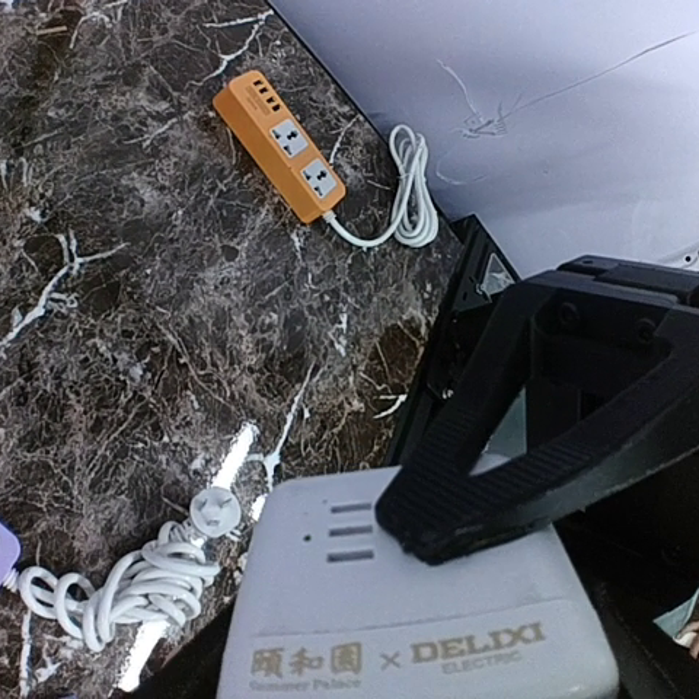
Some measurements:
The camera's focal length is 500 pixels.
In image coordinates, the gripper lies on the following side of the marble: right.
In image coordinates, the gripper lies on the following side of the orange power strip: right.
The answer for where the marble is vertically in the image relative to the orange power strip is down.
